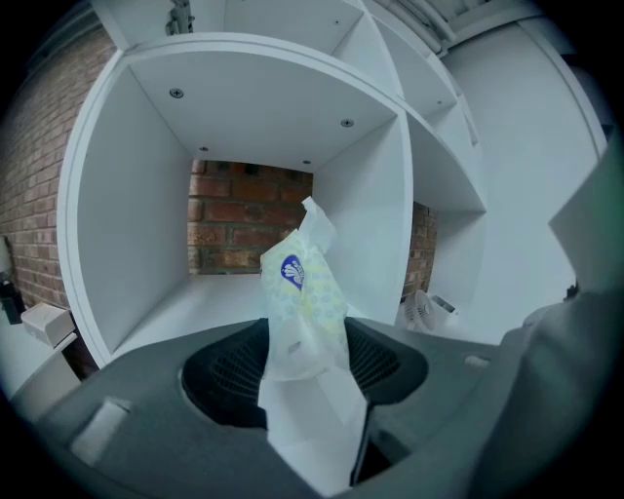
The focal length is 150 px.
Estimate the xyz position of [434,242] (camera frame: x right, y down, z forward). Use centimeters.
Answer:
(74.0, -3.3, 72.0)

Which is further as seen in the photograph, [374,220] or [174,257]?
[174,257]

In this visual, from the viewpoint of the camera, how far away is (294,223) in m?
0.399

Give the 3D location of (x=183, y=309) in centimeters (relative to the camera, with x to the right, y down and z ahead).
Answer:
(-15.0, 7.4, 13.7)

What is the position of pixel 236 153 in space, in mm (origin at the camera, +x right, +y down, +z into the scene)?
(-128, -166, 217)

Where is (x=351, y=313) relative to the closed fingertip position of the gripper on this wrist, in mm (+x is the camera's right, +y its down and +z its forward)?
(44, 28, 60)

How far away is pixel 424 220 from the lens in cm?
64.9

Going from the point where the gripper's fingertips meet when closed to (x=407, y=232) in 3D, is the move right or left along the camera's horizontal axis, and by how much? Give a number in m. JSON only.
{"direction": "right", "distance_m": 0.087}

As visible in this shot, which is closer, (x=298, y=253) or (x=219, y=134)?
(x=298, y=253)

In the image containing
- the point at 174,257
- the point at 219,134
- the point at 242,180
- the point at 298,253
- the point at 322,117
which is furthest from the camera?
the point at 242,180

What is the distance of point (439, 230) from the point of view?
0.602 meters

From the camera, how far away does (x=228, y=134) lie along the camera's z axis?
6.29 inches

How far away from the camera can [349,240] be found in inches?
7.92

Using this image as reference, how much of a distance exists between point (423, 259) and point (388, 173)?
0.790 metres

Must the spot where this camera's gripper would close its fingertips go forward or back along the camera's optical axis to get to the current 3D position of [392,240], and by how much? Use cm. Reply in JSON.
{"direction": "forward", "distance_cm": 2.8}

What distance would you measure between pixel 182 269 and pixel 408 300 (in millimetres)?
619

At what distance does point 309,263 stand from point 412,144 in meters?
0.251

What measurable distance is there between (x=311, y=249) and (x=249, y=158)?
241mm

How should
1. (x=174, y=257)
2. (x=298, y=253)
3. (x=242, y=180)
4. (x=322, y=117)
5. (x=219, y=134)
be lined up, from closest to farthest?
(x=298, y=253)
(x=322, y=117)
(x=219, y=134)
(x=174, y=257)
(x=242, y=180)

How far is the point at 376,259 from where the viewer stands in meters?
0.156

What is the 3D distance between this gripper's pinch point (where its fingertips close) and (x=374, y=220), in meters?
0.118

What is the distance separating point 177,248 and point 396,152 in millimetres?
330

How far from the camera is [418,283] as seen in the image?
0.703 metres

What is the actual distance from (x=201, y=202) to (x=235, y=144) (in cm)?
19.0

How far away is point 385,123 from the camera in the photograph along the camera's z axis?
0.417 ft

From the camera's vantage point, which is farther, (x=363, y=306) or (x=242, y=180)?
(x=242, y=180)

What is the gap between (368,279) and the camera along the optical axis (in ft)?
0.549
